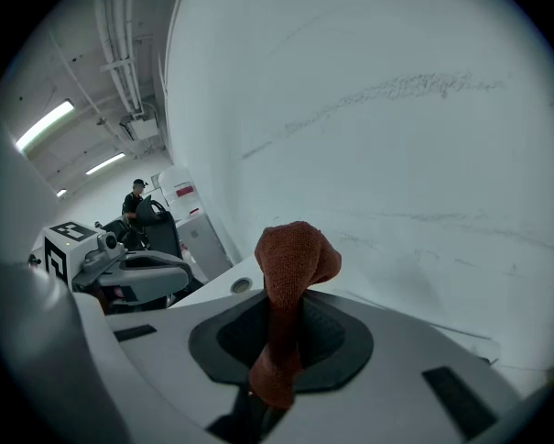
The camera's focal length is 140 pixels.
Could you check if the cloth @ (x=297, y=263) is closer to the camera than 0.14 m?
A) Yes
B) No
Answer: A
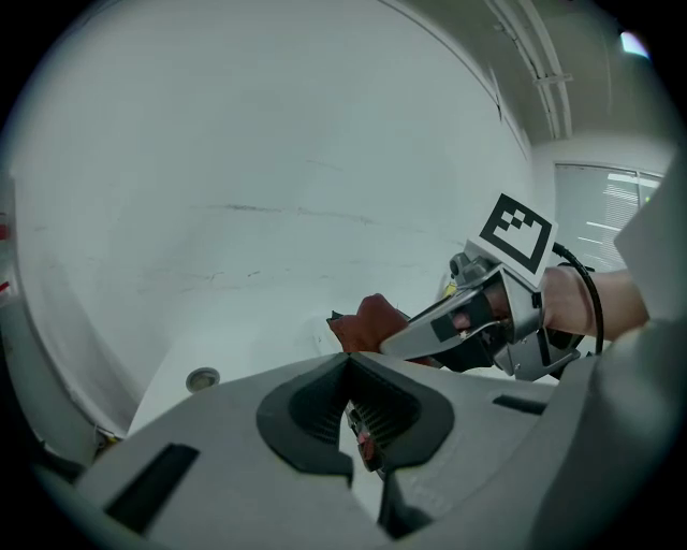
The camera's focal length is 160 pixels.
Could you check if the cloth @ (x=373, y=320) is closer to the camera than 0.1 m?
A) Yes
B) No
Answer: B
